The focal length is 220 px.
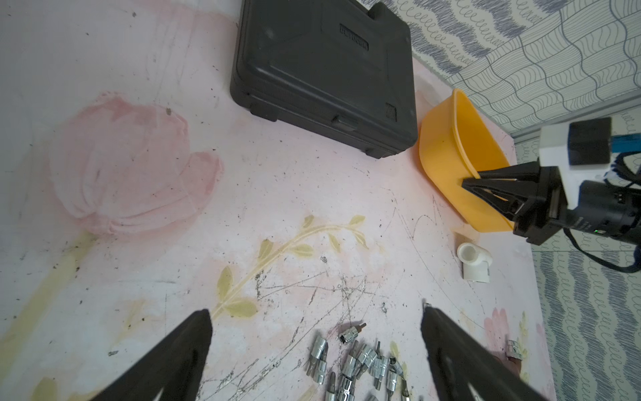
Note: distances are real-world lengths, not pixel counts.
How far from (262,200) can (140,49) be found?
0.533 feet

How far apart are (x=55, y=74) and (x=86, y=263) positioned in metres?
0.13

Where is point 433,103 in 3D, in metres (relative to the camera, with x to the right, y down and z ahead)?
(0.239, -0.177, 0.460)

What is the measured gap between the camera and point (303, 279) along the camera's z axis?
0.24 metres

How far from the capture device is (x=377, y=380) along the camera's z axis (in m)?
0.26

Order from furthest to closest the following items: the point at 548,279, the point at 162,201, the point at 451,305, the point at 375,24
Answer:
the point at 548,279 → the point at 451,305 → the point at 375,24 → the point at 162,201

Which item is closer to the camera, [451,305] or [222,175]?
[222,175]

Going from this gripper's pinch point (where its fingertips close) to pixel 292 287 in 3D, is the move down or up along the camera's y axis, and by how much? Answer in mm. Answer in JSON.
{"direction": "down", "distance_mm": 38}

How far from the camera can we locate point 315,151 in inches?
11.02

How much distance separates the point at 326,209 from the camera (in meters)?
0.27

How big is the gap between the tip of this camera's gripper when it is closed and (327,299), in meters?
0.17

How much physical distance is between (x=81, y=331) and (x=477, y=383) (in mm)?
221

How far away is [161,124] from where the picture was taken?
0.640 ft

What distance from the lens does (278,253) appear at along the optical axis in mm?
231

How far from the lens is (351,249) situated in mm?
282

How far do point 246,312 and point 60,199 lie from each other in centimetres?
15.7

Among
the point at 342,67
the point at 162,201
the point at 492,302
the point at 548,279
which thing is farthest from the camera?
the point at 548,279

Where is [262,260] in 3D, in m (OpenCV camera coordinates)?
(-0.052, 0.060, 0.221)

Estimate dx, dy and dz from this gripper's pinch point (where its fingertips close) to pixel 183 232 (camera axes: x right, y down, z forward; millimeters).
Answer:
(-112, -21, 95)

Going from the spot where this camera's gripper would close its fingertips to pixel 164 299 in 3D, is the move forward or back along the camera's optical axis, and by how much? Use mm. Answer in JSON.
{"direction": "forward", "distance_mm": 80}

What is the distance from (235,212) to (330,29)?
0.20 m

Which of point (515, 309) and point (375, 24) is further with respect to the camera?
point (515, 309)

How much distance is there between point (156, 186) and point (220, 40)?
0.16 m

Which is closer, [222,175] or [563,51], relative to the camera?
[222,175]

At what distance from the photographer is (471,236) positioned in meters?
0.45

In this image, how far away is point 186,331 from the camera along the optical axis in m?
0.08

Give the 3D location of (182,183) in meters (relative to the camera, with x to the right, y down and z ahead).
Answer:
(-0.117, -0.010, 0.196)
